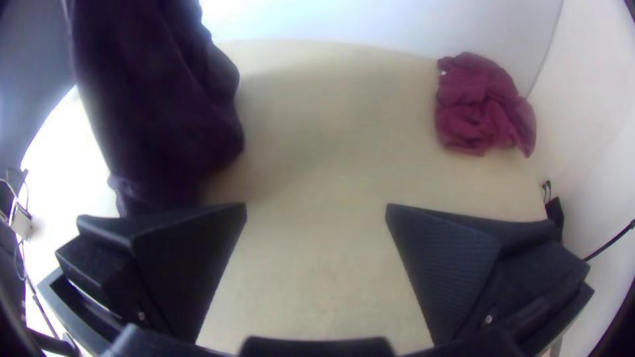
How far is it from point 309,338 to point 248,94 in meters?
0.34

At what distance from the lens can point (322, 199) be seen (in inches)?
8.90

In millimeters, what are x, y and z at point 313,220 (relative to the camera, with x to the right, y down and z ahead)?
(-4, 66, 211)

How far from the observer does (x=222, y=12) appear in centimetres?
55.2

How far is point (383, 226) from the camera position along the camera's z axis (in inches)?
8.07

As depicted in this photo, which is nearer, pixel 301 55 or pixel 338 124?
pixel 338 124

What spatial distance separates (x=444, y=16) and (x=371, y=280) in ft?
1.98

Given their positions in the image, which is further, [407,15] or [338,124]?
[407,15]

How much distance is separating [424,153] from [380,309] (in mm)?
189

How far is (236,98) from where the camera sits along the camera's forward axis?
340 millimetres

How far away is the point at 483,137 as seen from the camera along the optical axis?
0.803 ft

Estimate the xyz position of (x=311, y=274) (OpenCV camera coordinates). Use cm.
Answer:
(-0.6, 10.6, 17.7)

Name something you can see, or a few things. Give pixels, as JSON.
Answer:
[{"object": "hanging dark shirt", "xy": [153, 100]}]

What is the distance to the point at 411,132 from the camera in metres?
0.28

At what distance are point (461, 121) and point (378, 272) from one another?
0.708 ft

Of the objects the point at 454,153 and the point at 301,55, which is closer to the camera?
the point at 454,153

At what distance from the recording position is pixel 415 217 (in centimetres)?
8.1

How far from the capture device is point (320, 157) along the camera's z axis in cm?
26.0
